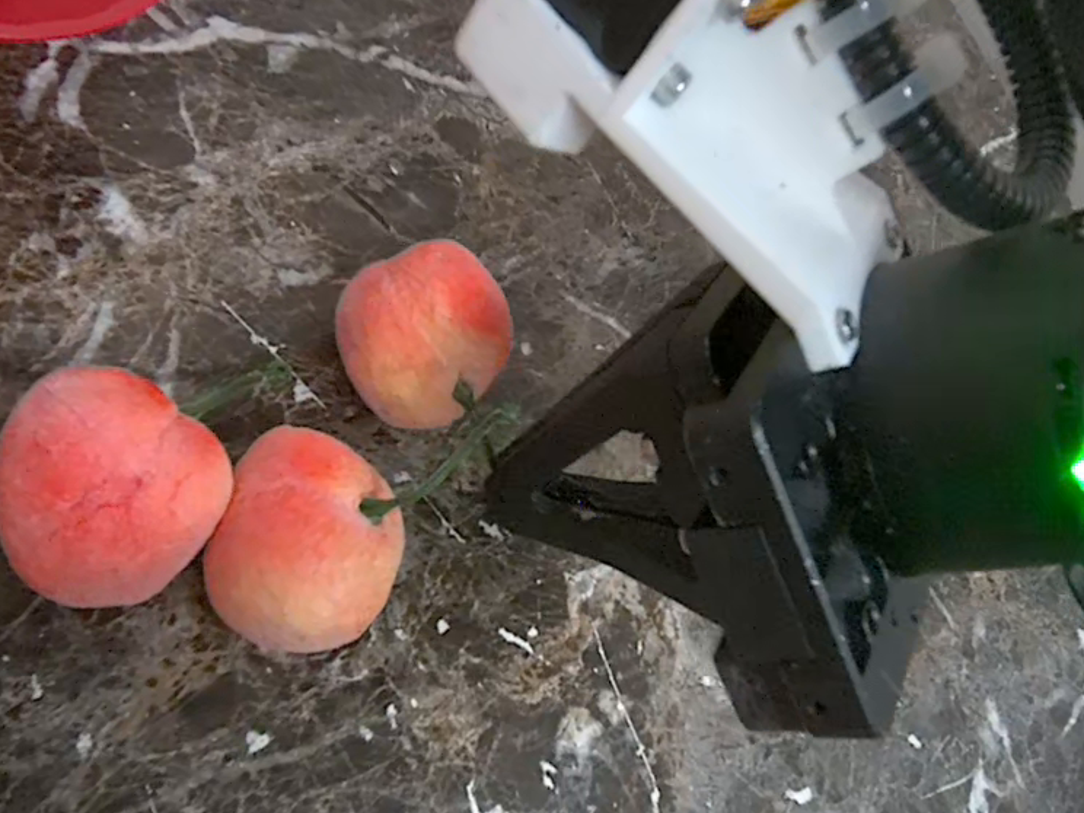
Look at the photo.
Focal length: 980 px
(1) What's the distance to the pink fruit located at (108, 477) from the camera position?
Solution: approx. 17.3cm
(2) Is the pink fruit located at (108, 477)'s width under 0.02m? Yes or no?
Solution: no
